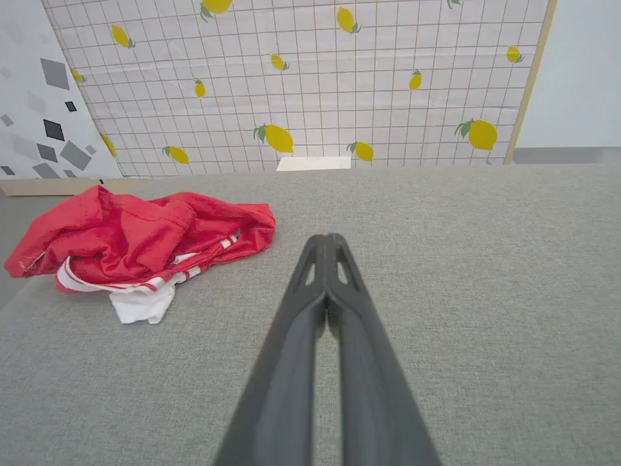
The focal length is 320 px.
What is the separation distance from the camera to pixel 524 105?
0.815m

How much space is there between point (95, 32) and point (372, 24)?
28.55 inches

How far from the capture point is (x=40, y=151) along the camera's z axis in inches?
42.13

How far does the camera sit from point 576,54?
87.0 centimetres

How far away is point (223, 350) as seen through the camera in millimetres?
238

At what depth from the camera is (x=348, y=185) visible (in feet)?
1.341

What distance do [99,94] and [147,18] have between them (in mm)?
288

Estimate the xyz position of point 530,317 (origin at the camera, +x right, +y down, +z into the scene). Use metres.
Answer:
(0.165, 0.063, 0.232)

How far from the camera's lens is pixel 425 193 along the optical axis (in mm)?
378

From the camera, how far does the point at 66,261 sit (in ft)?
0.902

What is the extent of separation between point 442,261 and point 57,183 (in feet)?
4.577

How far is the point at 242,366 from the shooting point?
8.94 inches

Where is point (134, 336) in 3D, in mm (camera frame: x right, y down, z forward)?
(-141, 83, 255)

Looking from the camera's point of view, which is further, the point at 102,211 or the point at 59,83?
the point at 59,83

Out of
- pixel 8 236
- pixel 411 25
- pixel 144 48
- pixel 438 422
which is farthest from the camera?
pixel 8 236

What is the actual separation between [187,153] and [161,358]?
2.953 feet

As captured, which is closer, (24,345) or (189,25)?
(24,345)

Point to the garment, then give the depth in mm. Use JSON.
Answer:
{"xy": [141, 243], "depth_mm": 265}
